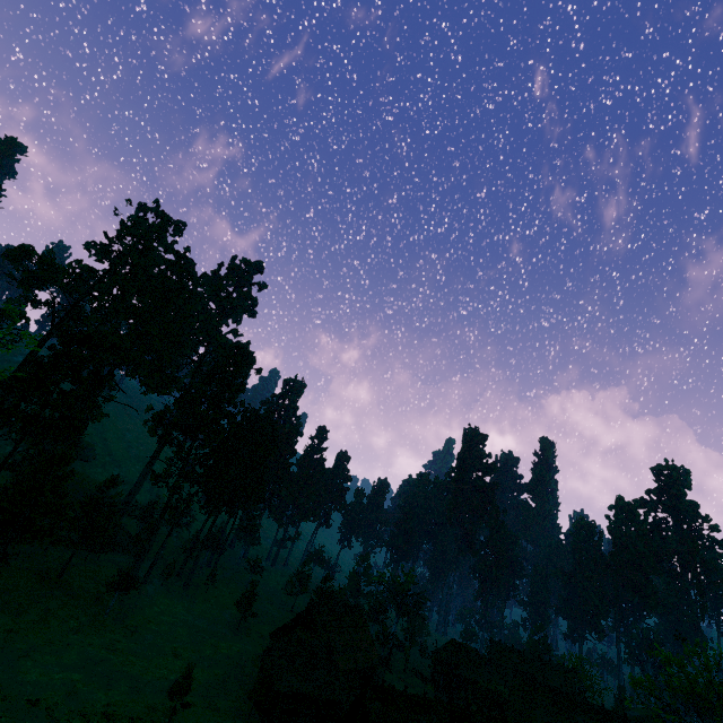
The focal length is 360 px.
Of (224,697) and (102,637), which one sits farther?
(102,637)

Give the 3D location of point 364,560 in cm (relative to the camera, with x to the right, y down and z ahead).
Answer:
(60, 4257, 7719)

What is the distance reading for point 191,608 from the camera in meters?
51.7

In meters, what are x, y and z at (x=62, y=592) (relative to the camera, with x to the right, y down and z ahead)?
(-31.85, 24.62, 38.53)

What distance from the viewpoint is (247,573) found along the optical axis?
71625mm

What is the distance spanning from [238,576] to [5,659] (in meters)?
45.1

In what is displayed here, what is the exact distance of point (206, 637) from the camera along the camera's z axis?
1679 inches

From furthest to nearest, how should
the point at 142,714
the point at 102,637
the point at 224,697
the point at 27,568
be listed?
the point at 27,568
the point at 102,637
the point at 224,697
the point at 142,714

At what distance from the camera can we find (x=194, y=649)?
1539 inches

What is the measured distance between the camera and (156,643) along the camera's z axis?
124 feet

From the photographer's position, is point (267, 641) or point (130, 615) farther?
point (267, 641)

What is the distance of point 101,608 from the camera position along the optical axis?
3991cm

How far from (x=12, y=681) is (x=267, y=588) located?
50.1m

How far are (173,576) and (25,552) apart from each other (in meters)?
23.2

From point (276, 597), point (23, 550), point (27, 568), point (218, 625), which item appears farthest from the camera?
point (276, 597)

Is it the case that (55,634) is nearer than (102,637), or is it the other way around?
(55,634)

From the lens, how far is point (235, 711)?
31.5 m

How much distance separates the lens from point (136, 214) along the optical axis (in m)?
65.6

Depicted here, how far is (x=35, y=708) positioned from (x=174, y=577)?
3867 centimetres

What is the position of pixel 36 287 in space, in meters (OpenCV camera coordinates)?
(-48.07, -10.95, 53.50)

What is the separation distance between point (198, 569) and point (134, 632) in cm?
2903

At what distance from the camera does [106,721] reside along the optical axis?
980 inches

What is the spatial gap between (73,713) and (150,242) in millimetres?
62057
